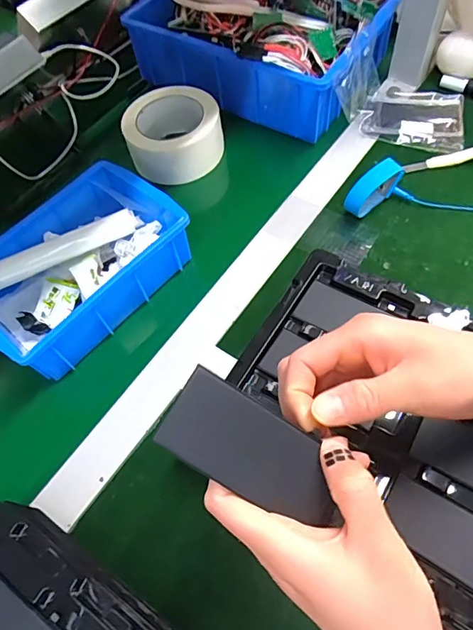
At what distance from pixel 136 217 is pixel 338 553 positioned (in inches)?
14.68

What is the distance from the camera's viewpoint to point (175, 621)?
319 mm

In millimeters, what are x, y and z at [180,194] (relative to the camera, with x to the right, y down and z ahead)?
(-69, -149, 551)

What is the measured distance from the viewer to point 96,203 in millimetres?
470

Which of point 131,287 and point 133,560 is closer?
point 133,560

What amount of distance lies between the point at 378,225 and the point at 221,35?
0.287m

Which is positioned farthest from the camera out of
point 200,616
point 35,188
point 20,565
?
point 35,188

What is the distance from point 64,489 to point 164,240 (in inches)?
9.05

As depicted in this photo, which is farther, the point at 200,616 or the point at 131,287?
the point at 131,287

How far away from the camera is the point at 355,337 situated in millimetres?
245

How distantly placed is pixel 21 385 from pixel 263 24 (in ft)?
1.582

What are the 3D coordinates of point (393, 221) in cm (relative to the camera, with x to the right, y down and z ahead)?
(16.4, -9.8, 46.8)

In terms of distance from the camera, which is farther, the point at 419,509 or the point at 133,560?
the point at 133,560

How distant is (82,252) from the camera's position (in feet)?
1.475

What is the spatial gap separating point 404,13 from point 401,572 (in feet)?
2.050

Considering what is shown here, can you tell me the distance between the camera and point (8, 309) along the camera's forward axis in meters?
0.445

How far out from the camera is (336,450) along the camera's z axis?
22.6 centimetres

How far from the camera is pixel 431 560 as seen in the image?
0.954 ft

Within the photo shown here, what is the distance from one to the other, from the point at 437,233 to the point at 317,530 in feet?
1.133

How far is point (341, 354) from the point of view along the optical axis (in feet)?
0.815

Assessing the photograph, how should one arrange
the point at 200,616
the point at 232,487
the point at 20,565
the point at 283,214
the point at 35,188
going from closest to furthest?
the point at 232,487 → the point at 20,565 → the point at 200,616 → the point at 283,214 → the point at 35,188

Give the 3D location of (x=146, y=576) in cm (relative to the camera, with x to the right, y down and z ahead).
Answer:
(-6.7, 19.5, 33.4)

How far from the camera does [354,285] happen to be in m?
0.394
